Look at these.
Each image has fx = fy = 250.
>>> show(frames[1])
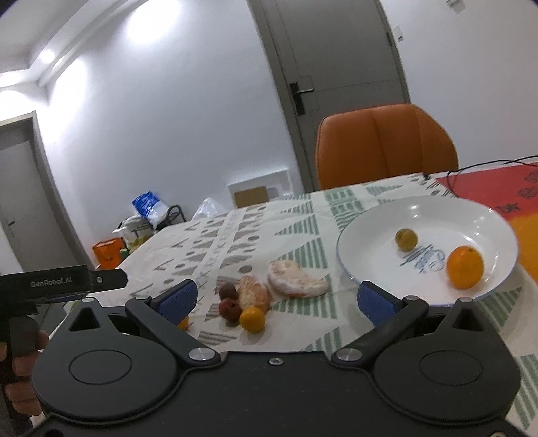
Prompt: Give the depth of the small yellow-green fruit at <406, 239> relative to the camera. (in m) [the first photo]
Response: Close to 0.263 metres.

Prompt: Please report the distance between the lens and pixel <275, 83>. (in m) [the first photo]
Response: About 1.528 metres from the camera.

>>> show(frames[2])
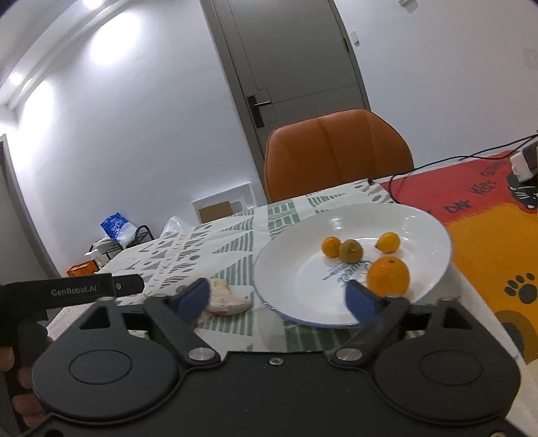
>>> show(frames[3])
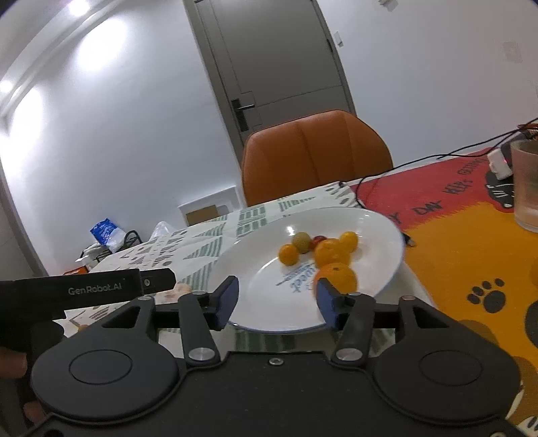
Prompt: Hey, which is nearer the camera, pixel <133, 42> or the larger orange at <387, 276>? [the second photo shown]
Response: I'd say the larger orange at <387, 276>.

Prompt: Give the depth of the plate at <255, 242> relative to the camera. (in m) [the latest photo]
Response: Close to 0.327 metres.

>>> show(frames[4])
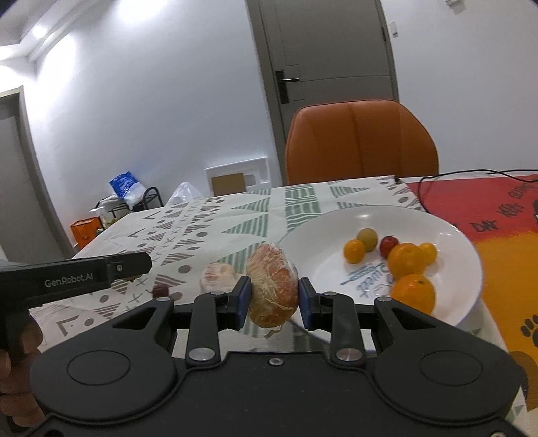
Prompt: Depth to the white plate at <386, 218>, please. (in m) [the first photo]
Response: It's roughly 0.313 metres from the lens.

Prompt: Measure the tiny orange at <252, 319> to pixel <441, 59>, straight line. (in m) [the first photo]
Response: I'd say 1.381 metres.

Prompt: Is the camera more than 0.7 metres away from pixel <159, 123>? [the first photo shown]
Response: Yep

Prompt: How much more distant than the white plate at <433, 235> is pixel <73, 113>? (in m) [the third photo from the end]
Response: By about 1.286 metres.

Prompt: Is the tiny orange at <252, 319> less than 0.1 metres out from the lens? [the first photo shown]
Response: Nope

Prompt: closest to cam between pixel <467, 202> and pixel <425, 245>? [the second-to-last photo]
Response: Pixel <425, 245> is closer.

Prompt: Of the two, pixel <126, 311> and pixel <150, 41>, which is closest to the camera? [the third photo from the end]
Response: Pixel <126, 311> is the nearer one.

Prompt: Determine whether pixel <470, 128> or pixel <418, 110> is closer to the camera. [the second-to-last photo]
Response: Pixel <470, 128> is in front.

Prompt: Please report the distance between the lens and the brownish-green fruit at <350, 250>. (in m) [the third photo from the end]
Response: Somewhere near 0.266 metres.

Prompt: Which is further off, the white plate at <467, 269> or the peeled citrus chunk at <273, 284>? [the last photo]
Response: The white plate, I'd say.

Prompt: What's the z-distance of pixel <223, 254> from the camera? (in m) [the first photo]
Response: It's about 0.400 metres away.

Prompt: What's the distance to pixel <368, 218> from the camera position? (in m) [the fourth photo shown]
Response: 0.295 metres.

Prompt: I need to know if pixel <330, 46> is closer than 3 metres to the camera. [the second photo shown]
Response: Yep

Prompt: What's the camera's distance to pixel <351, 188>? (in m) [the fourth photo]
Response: 0.460 metres from the camera.

